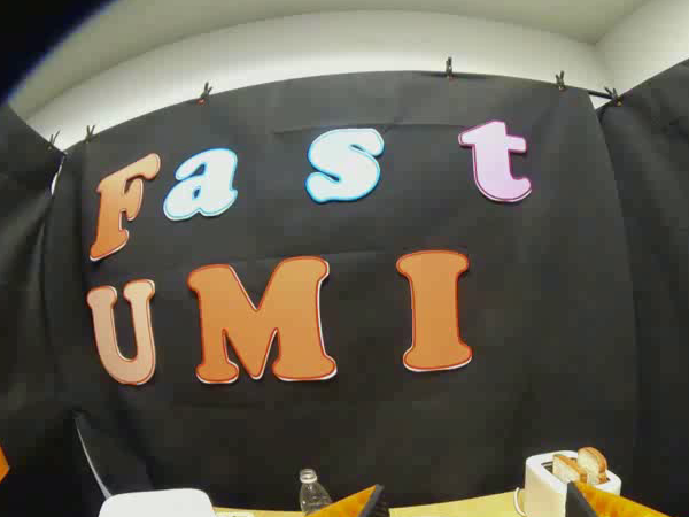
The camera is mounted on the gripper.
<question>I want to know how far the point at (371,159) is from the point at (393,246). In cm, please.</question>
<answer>27.3 centimeters</answer>
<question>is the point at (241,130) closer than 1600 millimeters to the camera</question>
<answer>yes</answer>
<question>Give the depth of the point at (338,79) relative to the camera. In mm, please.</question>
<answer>1010 millimeters</answer>
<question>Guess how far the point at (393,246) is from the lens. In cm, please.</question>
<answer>86.0 centimeters</answer>
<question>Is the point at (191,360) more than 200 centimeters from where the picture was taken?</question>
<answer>no</answer>
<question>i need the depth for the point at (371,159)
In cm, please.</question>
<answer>92.4 centimeters</answer>
